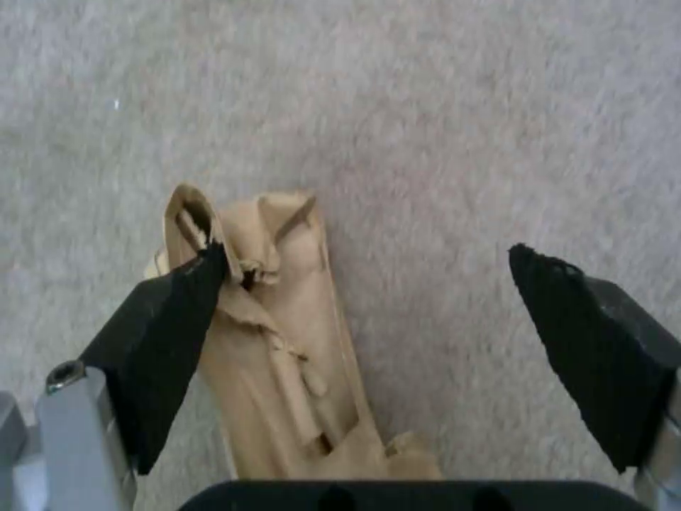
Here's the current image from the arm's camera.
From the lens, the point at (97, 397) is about 0.065 m away.
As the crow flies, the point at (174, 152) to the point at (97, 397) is 0.126 m.
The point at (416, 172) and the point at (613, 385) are 0.106 m apart.
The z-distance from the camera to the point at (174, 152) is 0.171 m.
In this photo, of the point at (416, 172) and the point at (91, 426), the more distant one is the point at (416, 172).
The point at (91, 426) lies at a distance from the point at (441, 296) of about 0.132 m.
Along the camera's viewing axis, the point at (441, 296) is 0.157 m out.
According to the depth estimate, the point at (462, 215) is 0.164 m from the camera.
